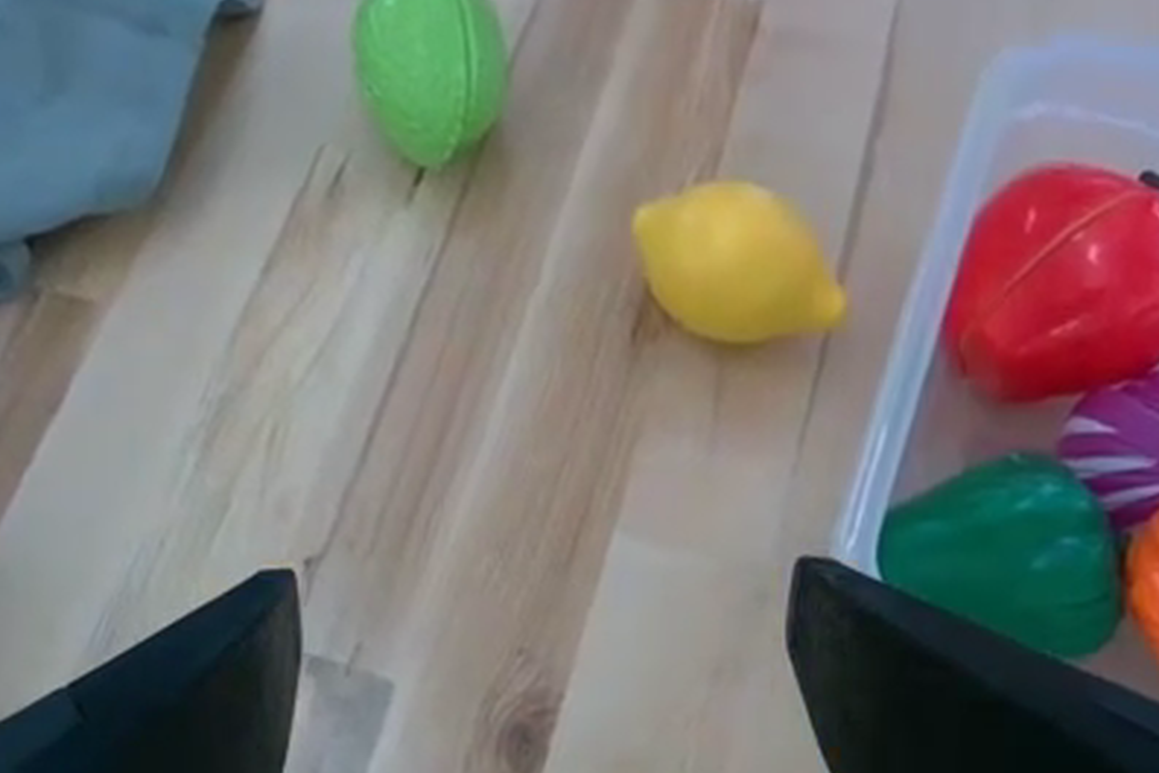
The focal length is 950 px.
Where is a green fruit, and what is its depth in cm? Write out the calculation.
Pixel: (427, 24)
Edge pixels: (358, 10), (500, 108)
Size in the image = √((500 - 358)² + (108 - 10)²) = 173 px
True size ≈ 5.5 cm
Depth = focal length · true size / size in the image = 950 · 5.5 / 173 = 30.2 cm
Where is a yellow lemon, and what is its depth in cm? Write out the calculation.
Pixel: (740, 275)
Edge pixels: (653, 289), (815, 241)
Size in the image = √((815 - 653)² + (289 - 241)²) = 169 px
True size ≈ 4.4 cm
Depth = focal length · true size / size in the image = 950 · 4.4 / 169 = 24.7 cm
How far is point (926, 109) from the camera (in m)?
0.307
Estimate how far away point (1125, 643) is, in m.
0.227
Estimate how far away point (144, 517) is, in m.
0.278
